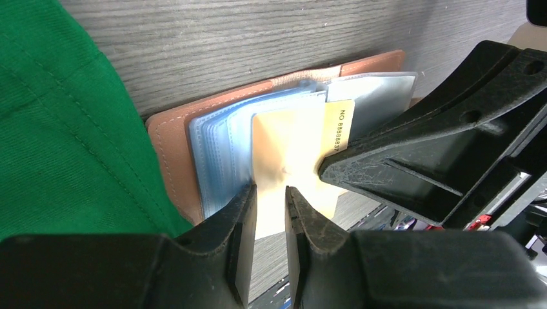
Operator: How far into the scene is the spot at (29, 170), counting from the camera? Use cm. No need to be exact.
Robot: 7 cm.
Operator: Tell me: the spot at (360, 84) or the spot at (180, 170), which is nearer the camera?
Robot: The spot at (180, 170).
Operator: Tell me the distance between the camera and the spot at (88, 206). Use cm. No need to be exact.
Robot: 9 cm.
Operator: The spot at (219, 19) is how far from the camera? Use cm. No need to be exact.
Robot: 10 cm.
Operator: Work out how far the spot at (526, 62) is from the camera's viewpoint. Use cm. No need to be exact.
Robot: 13 cm.
